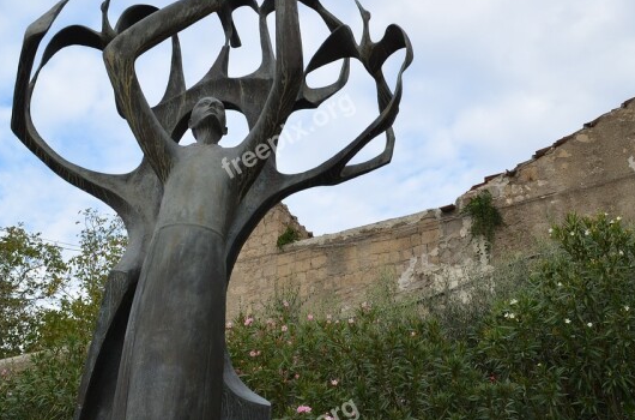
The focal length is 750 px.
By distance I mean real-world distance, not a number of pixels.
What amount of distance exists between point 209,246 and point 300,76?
772 mm

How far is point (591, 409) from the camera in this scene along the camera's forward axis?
14.6 feet

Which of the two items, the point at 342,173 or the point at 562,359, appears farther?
the point at 562,359

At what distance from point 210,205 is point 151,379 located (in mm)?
714

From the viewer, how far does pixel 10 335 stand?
1818 centimetres

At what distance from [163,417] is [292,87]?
1336mm

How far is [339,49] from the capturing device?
3495 mm

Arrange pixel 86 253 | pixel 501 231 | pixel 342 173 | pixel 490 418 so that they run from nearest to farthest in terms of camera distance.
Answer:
pixel 342 173, pixel 490 418, pixel 501 231, pixel 86 253

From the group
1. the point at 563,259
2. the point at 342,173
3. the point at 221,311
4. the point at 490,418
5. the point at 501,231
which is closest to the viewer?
the point at 221,311

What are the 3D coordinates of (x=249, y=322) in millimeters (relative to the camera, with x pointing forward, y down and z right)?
(6723, 1000, -607)

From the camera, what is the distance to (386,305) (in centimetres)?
830

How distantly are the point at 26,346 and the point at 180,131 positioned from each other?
586 inches

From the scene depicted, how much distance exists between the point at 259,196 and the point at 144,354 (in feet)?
2.90

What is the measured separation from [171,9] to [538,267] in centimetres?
433

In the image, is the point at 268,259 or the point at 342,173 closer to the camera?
the point at 342,173

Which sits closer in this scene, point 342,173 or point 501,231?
point 342,173

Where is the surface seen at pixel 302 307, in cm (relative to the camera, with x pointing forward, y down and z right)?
(1083, 141, -22)

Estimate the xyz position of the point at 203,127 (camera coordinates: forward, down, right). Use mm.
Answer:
(3292, -365, -508)

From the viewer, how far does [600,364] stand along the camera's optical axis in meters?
4.66

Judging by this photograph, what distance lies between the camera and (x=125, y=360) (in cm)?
263

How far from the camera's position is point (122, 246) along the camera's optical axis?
17.4m

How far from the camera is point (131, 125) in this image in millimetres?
3097

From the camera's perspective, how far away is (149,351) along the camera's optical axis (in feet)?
8.29
